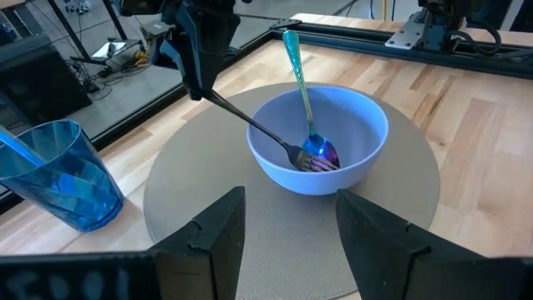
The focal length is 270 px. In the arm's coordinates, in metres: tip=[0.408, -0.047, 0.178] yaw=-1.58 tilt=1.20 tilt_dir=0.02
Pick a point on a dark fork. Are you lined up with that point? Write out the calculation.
Dark fork: at (296, 156)
Spot straight below the gripper: below the image
Error right in the image ≈ 0.014 m
Error up in the image ≈ 0.160 m
Image right, in the arm's axes = (cos(yaw), sin(yaw)) = (cos(-1.58), sin(-1.58)) = (-0.009, -1.000)
Image up, in the arm's axes = (-sin(yaw), cos(yaw)) = (1.000, -0.009)
Move = error right × image right + error up × image up = 0.014 × (-0.009, -1.000) + 0.160 × (1.000, -0.009) = (0.160, -0.015) m
Goal = tip + move = (0.408, -0.047) + (0.160, -0.015) = (0.568, -0.062) m
Length of the move = √(0.160² + (-0.015)²) = 0.161 m
Lined up (within 0.02 m)? 0.161 ≥ 0.02, so no
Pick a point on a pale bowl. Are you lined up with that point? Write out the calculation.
Pale bowl: at (366, 125)
Spot straight below the gripper: below the image
Error right in the image ≈ 0.094 m
Error up in the image ≈ 0.181 m
Image right, in the arm's axes = (cos(yaw), sin(yaw)) = (cos(-1.58), sin(-1.58)) = (-0.009, -1.000)
Image up, in the arm's axes = (-sin(yaw), cos(yaw)) = (1.000, -0.009)
Move = error right × image right + error up × image up = 0.094 × (-0.009, -1.000) + 0.181 × (1.000, -0.009) = (0.180, -0.096) m
Goal = tip + move = (0.408, -0.047) + (0.180, -0.096) = (0.588, -0.143) m
Length of the move = √(0.180² + (-0.096)²) = 0.204 m
Lined up (within 0.02 m)? 0.204 ≥ 0.02, so no
